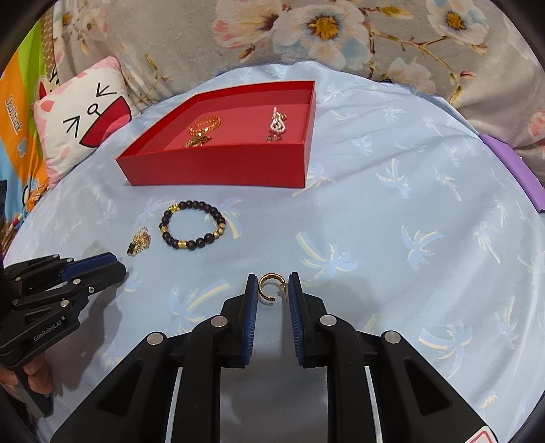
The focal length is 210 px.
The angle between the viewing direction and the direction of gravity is 42°.
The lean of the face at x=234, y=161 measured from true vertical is 2°.
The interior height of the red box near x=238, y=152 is 5 cm.
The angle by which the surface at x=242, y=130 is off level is 3°.
